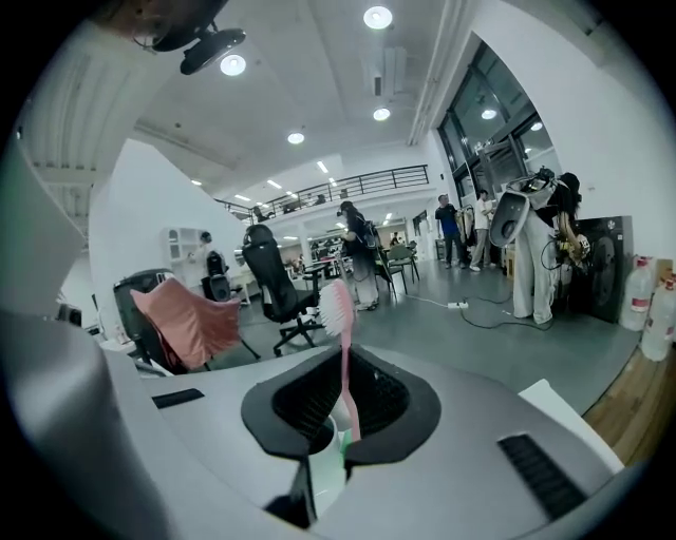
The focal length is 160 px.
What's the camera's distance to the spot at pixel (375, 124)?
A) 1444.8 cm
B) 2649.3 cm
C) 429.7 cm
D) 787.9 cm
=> C)
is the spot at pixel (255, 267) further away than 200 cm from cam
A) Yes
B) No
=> B)
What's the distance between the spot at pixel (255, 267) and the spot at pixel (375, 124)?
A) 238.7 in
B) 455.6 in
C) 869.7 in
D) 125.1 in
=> A)
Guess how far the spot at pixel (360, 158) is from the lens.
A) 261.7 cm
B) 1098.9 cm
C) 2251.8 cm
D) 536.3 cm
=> D)
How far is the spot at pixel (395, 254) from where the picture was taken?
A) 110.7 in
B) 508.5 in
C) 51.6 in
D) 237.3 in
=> A)
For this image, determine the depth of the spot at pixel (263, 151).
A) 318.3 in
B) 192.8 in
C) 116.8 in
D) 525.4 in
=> B)
